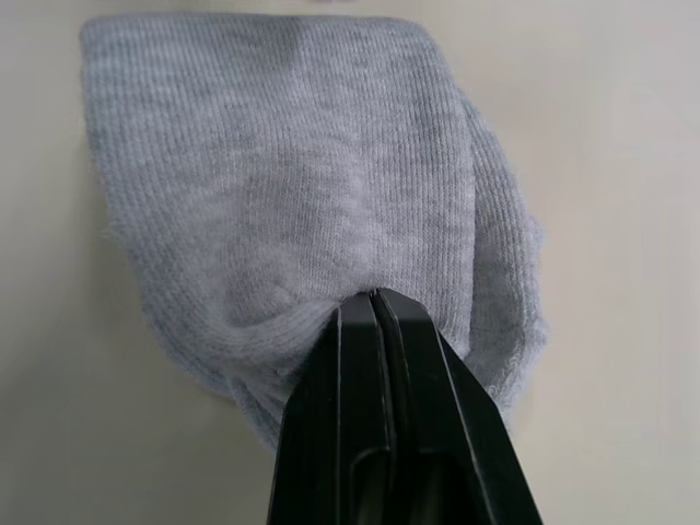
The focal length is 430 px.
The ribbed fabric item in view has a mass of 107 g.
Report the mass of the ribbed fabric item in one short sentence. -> The ribbed fabric item has a mass of 107 g.
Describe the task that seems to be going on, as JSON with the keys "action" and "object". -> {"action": "grasping or handling", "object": "grey ribbed fabric item"}
How far back from the lens is the point at (282, 174)? Answer in a sentence. -> The depth is 0.096 meters.
Is the point at (396, 326) nearer to the camera than the socks at (296, 163), or the other way round? Answer in a sentence. -> That's the point at (396, 326).
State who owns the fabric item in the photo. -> Can't tell from the photo.
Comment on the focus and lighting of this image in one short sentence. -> The image is slightly soft, with dim, diffuse lighting that is a little darker towards the lower left.
